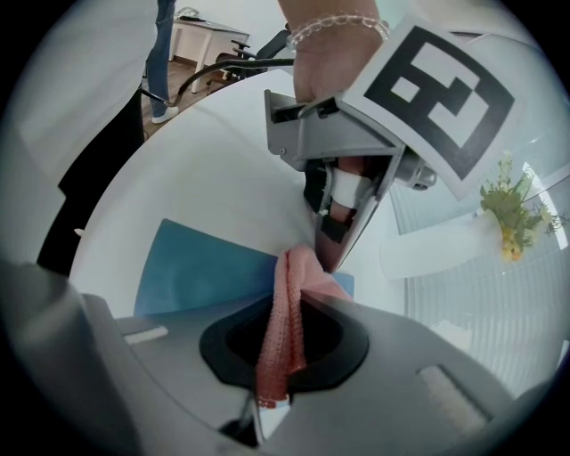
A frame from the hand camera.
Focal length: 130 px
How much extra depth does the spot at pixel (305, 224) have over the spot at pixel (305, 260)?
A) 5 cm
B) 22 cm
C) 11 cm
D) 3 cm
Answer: A
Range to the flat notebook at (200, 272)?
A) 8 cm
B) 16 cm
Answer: A
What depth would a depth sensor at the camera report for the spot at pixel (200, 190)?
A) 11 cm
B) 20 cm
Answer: A
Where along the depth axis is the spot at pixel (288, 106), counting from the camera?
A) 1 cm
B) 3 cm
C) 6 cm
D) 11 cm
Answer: D
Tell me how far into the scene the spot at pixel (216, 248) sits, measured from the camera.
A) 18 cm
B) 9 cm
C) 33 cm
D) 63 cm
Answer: B
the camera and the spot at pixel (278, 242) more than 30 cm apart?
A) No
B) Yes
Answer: A
